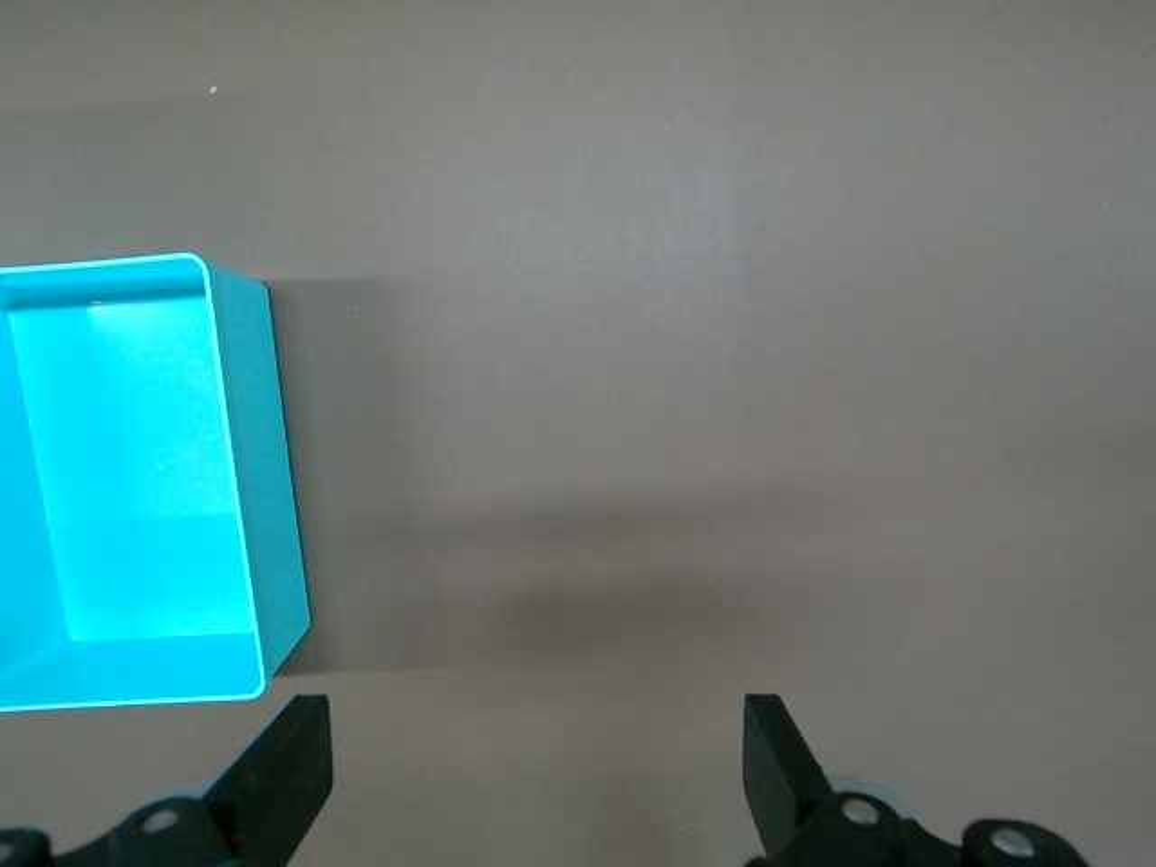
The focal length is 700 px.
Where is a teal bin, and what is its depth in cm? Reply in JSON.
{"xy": [154, 573], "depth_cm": 60.6}
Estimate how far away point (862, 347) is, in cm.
55.3
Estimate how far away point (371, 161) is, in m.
0.55
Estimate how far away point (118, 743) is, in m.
0.64
